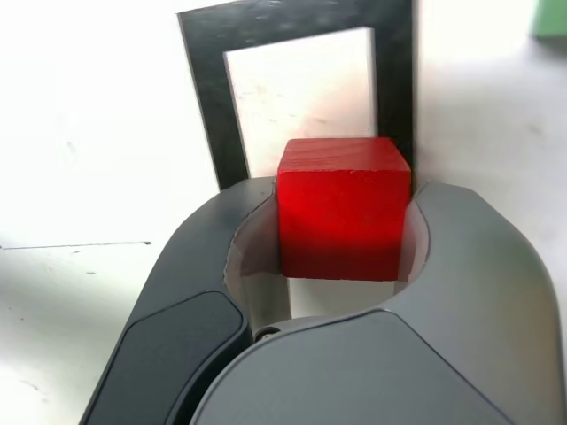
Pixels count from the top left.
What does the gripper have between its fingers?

It has a red cube between its fingers.

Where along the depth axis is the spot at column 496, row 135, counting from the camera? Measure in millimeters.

148 millimeters

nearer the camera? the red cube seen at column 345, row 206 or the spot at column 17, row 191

the red cube seen at column 345, row 206

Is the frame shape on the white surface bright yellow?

No, the frame shape on the white surface is black.

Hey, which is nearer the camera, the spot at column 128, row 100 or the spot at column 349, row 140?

the spot at column 349, row 140

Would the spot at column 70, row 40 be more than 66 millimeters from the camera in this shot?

yes

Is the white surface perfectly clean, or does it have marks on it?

It has some marks on it, including a thin dark line on the left.

